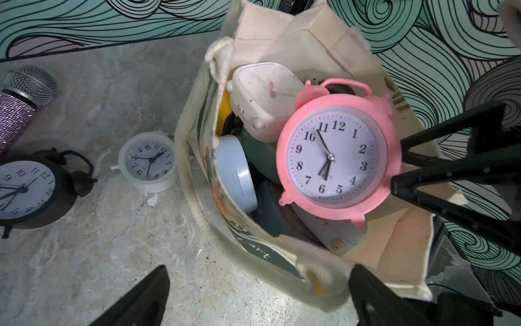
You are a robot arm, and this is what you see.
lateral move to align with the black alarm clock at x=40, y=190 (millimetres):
left 286
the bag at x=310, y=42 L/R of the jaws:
right
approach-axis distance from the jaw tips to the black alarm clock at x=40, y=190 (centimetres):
13.9
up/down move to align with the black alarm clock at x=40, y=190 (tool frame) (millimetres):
down 47
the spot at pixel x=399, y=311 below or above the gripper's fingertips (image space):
below
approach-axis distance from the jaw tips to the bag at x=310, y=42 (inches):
8.0
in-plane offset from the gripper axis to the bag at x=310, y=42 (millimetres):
right 66 and up 114
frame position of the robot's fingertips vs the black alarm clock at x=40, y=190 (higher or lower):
lower
